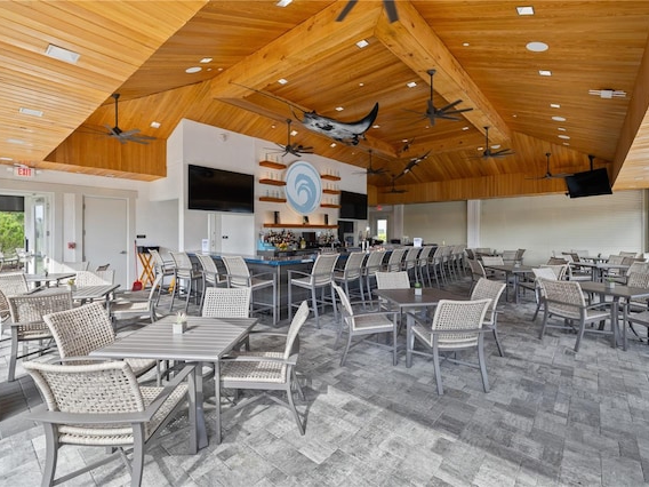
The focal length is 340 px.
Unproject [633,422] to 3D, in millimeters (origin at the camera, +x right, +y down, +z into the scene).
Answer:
(2270, 1314, 2478)

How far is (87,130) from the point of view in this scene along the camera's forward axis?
6680mm

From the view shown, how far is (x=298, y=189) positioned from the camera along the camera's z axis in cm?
977

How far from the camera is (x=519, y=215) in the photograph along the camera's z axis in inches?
478

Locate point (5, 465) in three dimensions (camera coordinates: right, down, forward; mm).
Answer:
(-1884, 1311, 1978)

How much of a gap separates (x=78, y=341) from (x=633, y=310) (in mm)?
6603

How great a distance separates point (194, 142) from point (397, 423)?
6845 millimetres

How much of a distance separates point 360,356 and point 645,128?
4206 millimetres

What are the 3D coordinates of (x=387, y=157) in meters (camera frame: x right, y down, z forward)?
(2.16, -2.94, 11.48)

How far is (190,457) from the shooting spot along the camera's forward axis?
2.04 meters

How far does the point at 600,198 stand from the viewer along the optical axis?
10.5m

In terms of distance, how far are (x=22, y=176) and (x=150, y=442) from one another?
762 cm

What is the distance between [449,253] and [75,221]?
30.5 feet

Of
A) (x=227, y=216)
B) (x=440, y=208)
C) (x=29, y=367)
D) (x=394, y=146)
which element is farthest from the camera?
(x=440, y=208)

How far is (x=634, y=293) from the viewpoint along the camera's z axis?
4.08 m

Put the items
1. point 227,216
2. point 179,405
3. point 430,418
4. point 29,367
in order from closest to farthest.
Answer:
point 29,367 → point 179,405 → point 430,418 → point 227,216

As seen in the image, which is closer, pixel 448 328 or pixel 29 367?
pixel 29 367

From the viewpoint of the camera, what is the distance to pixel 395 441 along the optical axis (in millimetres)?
2222

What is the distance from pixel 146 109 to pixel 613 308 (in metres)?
8.24

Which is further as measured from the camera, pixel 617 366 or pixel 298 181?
pixel 298 181

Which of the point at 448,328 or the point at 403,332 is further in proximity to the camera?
the point at 403,332

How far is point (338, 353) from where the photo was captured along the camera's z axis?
3.80 meters

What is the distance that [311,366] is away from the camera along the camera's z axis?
344cm
